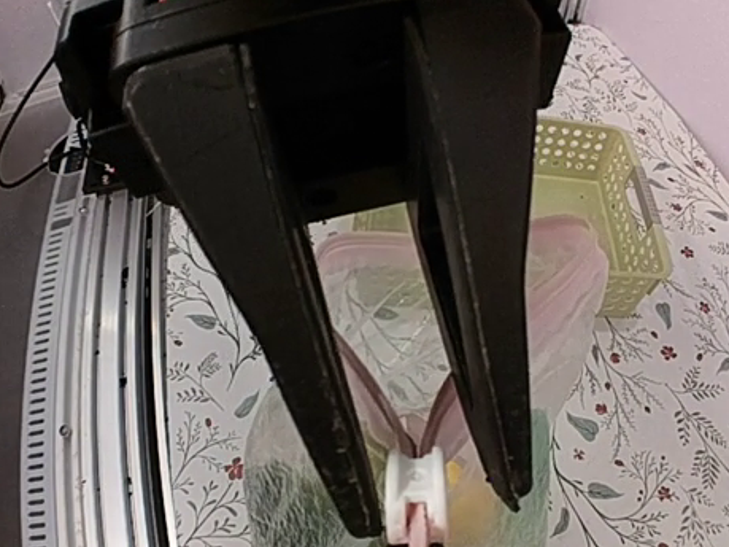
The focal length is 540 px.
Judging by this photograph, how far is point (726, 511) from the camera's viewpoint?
370 mm

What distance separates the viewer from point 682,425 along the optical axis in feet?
1.382

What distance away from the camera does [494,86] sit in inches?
3.01

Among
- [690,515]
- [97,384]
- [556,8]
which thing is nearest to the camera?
[556,8]

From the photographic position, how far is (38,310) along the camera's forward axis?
509mm

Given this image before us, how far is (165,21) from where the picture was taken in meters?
0.079

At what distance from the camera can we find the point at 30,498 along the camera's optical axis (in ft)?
1.297

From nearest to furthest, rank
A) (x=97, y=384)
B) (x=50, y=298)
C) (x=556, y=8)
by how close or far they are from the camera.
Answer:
1. (x=556, y=8)
2. (x=97, y=384)
3. (x=50, y=298)

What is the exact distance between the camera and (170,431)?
438 millimetres

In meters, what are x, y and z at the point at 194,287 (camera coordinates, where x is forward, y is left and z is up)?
(0.525, 0.170, -0.013)

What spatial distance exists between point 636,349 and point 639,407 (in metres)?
0.062

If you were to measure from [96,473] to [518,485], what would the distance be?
44.4 centimetres

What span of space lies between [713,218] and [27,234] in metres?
0.838

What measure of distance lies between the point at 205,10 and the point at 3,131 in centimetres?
84.2

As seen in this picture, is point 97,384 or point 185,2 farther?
point 97,384

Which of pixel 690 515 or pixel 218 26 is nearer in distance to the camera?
pixel 218 26

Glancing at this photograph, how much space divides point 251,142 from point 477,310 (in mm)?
40

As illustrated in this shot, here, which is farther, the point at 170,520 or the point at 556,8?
the point at 170,520

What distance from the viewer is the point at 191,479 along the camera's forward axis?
16.25 inches

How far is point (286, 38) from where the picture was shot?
8.0cm

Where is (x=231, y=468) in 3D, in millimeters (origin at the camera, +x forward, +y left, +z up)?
(419, 112, -159)

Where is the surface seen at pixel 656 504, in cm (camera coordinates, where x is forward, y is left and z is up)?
(38.2, -24.4, -19.6)

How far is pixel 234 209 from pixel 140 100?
0.023 metres
